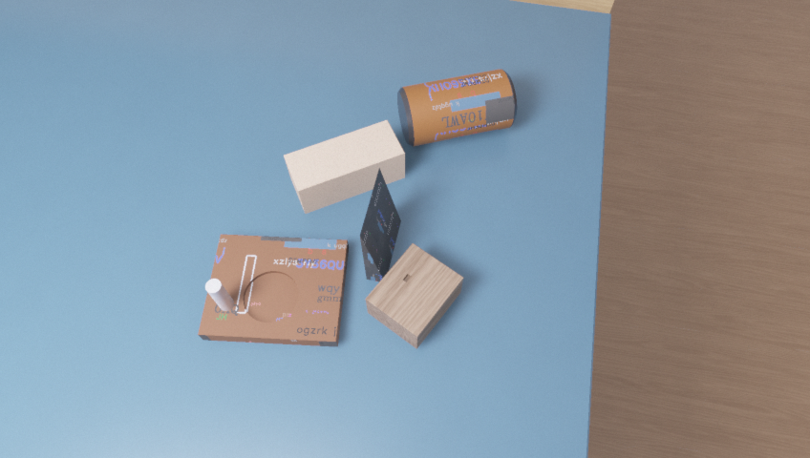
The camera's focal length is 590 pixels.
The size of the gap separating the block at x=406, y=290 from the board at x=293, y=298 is 2.6 cm.
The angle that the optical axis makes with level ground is 62 deg.
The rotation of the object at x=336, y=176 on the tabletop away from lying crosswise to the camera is 23 deg.
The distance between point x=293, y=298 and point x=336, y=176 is 12.9 cm.
